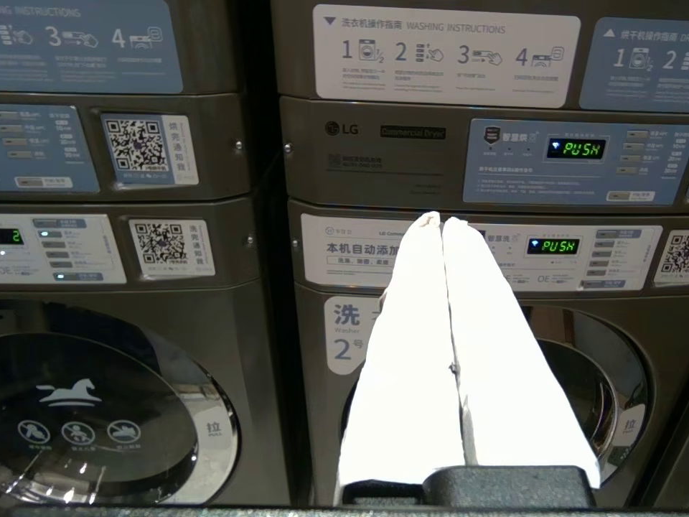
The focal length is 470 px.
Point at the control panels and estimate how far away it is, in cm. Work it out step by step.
Location: (577, 161)
Edge pixels: (467, 160), (686, 166)
Apparent size = √((686 − 467)² + (166 − 160)²) = 219 px
True size ≈ 28.0 cm
Depth = focal length × true size / apparent size = 470 × 28.0 / 219 = 60.1 cm
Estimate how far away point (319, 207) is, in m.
0.607
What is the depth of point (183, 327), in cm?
69.7
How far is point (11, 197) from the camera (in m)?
0.573
